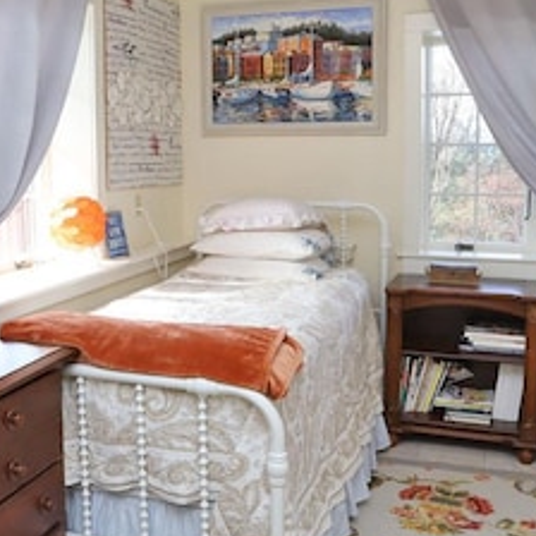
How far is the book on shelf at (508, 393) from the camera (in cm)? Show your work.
Edges: (512, 363), (505, 423)
True span ≈ 27.0 cm
Span in the image = √((512 − 505)² + (423 − 363)²) = 60 px
Focal length ≈ 750 px
Distance = focal length × true span / span in the image = 750 × 27.0 / 60 = 337.5 cm
